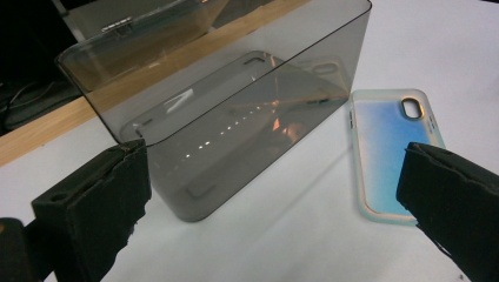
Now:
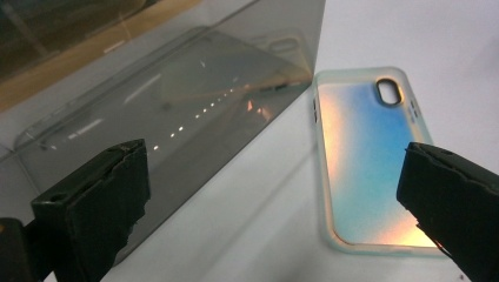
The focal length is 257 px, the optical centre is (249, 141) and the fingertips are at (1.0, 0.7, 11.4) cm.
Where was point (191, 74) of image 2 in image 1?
[246, 87]
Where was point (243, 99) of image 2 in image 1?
[291, 108]
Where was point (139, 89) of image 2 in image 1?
[205, 98]
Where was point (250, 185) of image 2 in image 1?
[298, 172]
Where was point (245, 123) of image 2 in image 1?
[293, 127]
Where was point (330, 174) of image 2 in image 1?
[363, 166]
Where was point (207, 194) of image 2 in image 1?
[265, 178]
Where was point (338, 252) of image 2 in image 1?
[368, 220]
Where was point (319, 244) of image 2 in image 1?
[354, 214]
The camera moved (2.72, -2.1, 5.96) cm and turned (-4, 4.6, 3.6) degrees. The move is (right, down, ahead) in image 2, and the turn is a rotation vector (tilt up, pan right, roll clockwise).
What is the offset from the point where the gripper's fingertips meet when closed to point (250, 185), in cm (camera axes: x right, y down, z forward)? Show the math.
Match in image 1: (298, 172)
Lens distortion: small
Corrected for the turn = (298, 172) rotated by (4, -4.6, -3.6) degrees = (278, 151)
Disparity in y = 151 − 185 = -34 px
Pixels from centre = 151 − 141 = 10 px
Depth = (focal length × move down − pixels from centre × move ahead) / disparity = (257 × (-2.1) − 10 × 5.96) / (-34) = (-539.7 − 59.6) / (-34) = -599.3 / (-34) = 17.6 cm
Right of the camera = (x − centre x) × depth / focal length = (250 − 249) × 17.6 / 257 = 0.1 cm
Down from the camera = (y − centre y) × depth / focal length = (185 − 141) × 17.6 / 257 = 3.0 cm
Offset = (right, down, depth) − fingertips = (0.1, 3.0, 17.6) − (1.0, 0.7, 11.4) = (-0.9, 2.3, 6.2) cm
Between the fingers? no
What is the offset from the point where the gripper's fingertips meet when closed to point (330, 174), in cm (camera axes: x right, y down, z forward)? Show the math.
Match in image 1: (363, 166)
Lens distortion: small
Corrected for the turn = (363, 166) rotated by (4, -4.6, -3.6) degrees = (340, 141)
Disparity in y = 141 − 174 = -33 px
Pixels from centre = 141 − 141 = 0 px
Depth = (focal length × move down − pixels from centre × move ahead) / disparity = (257 × (-2.1) − 0 × 5.96) / (-33) = (-539.7 − 0) / (-33) = -539.7 / (-33) = 16.4 cm
Right of the camera = (x − centre x) × depth / focal length = (330 − 249) × 16.4 / 257 = 5.2 cm
Down from the camera = (y − centre y) × depth / focal length = (174 − 141) × 16.4 / 257 = 2.1 cm
Offset = (right, down, depth) − fingertips = (5.2, 2.1, 16.4) − (1.0, 0.7, 11.4) = (4.2, 1.4, 5.0) cm
Between the fingers? no
